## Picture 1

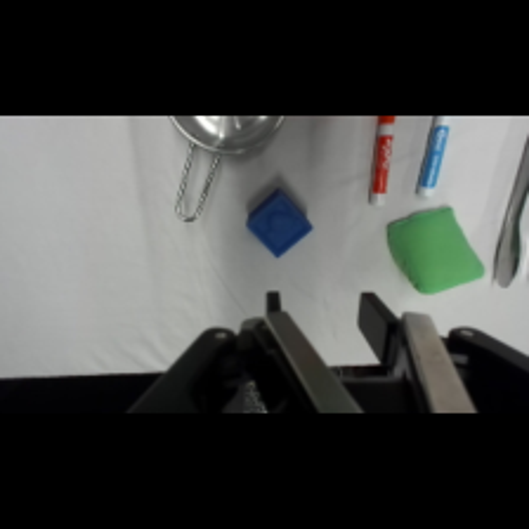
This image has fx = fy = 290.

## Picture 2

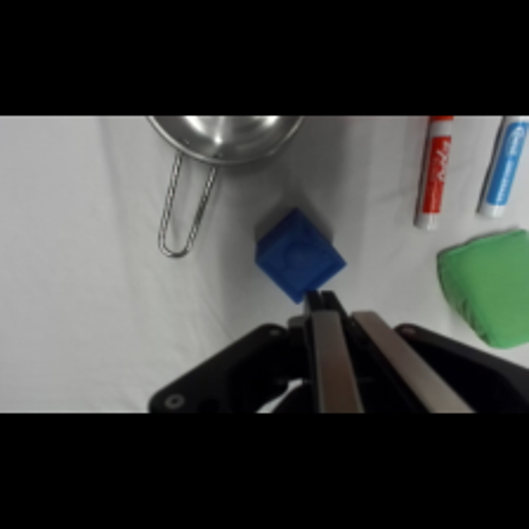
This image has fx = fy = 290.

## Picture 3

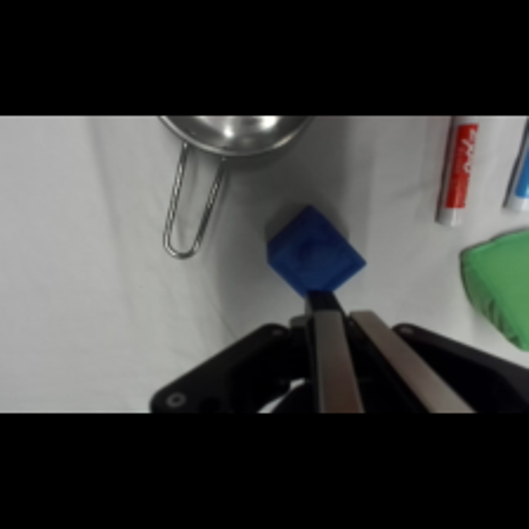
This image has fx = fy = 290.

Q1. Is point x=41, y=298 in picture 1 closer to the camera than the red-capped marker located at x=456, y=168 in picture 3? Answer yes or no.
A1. no

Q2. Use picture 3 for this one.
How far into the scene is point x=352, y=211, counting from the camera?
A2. approximately 26.2 cm

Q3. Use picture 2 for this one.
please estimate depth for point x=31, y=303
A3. approximately 30.6 cm

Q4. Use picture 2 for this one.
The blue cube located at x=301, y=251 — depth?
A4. approximately 24.2 cm

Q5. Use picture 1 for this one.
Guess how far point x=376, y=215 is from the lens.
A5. approximately 38.3 cm

